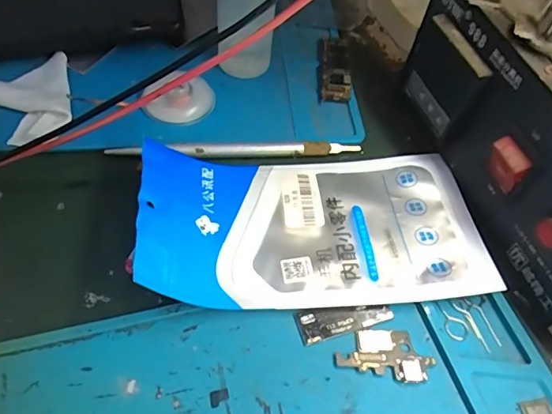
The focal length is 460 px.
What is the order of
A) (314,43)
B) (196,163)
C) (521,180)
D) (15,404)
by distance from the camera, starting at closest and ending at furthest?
(15,404), (521,180), (196,163), (314,43)

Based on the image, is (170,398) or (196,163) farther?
(196,163)

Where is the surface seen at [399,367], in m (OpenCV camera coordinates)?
(0.053, 0.070, 0.205)

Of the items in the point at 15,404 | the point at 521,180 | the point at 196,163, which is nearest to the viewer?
the point at 15,404

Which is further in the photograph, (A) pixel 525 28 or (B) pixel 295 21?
(B) pixel 295 21

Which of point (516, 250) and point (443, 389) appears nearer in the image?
point (443, 389)

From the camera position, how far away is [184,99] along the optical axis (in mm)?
277

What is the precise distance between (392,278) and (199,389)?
10.3 centimetres

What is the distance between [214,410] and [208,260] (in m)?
0.066

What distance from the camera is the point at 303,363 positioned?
20.5 centimetres

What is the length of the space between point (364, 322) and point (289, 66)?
7.11 inches

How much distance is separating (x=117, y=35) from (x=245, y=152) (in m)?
0.122

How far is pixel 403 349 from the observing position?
0.692 feet

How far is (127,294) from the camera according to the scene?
0.216 metres

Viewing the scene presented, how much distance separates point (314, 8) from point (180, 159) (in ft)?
0.537

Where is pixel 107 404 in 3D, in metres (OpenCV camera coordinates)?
(-0.070, 0.082, 0.188)

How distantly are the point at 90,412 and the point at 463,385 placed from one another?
157 millimetres

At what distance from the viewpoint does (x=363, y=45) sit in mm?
331

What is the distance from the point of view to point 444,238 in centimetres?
24.0

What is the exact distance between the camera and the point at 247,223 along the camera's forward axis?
23.7 centimetres

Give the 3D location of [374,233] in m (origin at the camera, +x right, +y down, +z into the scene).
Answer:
(0.050, 0.013, 0.240)

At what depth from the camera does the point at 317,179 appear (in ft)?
0.856

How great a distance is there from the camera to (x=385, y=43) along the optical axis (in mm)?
337
